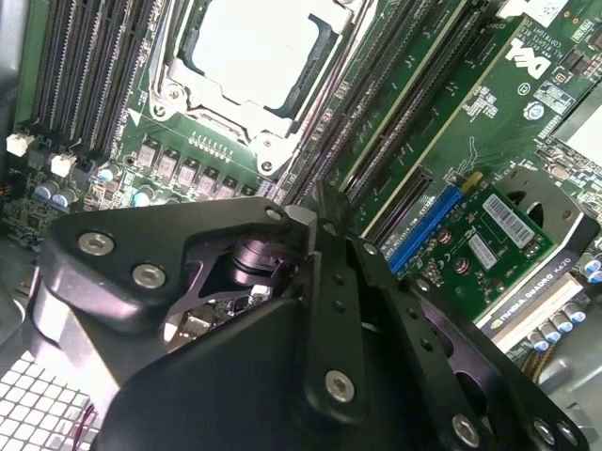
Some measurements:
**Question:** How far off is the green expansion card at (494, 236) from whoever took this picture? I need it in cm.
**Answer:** 14.5

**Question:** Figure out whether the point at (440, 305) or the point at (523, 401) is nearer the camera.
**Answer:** point at (523, 401)

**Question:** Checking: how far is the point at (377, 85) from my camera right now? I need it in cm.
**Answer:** 16.2

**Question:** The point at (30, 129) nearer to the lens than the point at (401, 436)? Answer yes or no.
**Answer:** no

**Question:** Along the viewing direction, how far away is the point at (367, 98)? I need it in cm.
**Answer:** 16.5

